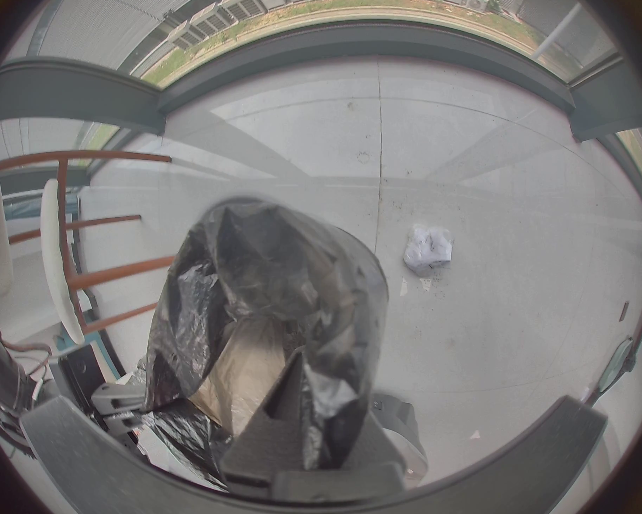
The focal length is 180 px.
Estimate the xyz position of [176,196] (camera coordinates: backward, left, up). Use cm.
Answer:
(-52.5, 51.5, 21.7)

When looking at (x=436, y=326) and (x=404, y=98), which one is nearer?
(x=404, y=98)

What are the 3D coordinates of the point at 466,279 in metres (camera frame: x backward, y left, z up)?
(-0.370, -0.349, -0.055)

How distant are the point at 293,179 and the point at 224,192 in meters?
0.218

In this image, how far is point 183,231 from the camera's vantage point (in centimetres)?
54.5

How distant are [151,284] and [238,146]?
778 mm

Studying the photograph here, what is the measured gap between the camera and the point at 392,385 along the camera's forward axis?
0.476 meters

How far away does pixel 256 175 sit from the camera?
0.440 meters

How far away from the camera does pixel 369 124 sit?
13.87 inches

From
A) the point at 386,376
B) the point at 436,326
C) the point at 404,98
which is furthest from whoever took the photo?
the point at 386,376

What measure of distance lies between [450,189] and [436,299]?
0.849ft

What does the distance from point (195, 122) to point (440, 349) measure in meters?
1.029

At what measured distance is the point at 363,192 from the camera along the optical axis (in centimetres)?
38.9

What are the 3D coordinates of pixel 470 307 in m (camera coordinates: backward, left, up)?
(-0.378, -0.379, -0.127)

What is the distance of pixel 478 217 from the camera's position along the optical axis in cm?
33.6

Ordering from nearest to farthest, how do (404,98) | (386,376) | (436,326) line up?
(404,98) → (436,326) → (386,376)

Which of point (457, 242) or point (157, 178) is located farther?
point (157, 178)

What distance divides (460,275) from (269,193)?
50.8 cm

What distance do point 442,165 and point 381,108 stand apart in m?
0.188

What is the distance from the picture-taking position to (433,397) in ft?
1.493

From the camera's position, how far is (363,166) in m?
0.377

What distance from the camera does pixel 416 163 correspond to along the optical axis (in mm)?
348
